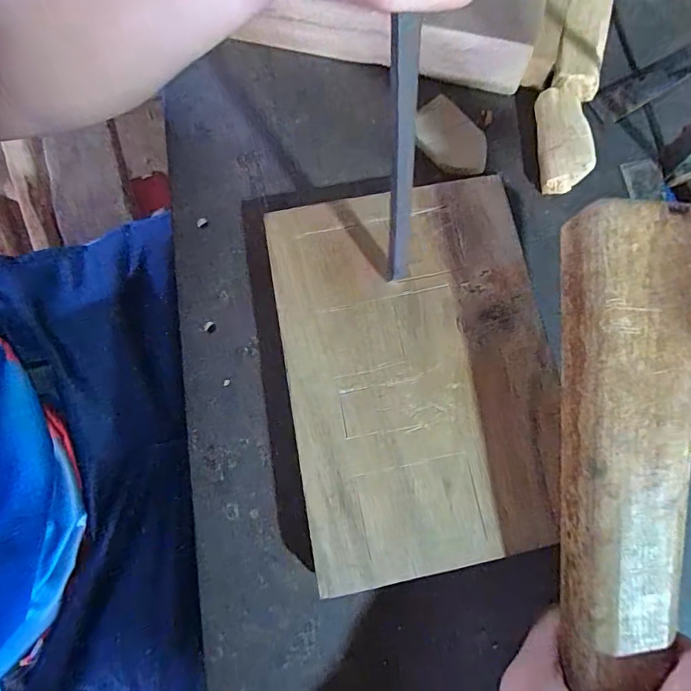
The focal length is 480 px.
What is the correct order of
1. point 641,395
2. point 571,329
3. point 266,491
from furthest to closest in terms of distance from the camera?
point 266,491 → point 571,329 → point 641,395

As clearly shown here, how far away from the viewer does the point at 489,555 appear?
0.771ft

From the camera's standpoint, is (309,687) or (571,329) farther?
(309,687)

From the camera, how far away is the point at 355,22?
0.306 m

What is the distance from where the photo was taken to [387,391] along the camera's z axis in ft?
0.844

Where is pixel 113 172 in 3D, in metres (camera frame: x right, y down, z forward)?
(-0.427, -0.319, 0.883)

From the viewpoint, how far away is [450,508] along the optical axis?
242 millimetres

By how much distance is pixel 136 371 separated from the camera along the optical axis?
448mm

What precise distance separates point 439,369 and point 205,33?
0.203m

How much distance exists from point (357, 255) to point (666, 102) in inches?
9.25

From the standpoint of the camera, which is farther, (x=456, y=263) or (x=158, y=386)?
(x=158, y=386)

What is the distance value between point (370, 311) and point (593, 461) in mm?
131

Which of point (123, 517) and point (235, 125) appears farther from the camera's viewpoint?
point (123, 517)

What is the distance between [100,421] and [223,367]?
0.215 m

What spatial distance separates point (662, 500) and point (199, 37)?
29.5 cm

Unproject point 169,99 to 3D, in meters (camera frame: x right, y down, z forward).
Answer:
(-0.119, -0.167, 0.327)

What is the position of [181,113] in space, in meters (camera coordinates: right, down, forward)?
(-0.111, -0.157, 0.325)

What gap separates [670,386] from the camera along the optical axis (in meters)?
0.196

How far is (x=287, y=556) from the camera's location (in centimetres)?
26.4

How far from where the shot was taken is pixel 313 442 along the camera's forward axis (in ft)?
0.823

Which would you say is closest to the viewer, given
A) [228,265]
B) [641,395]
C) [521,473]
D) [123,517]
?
[641,395]

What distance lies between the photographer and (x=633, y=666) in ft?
0.627

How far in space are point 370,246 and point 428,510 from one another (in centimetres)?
14.7
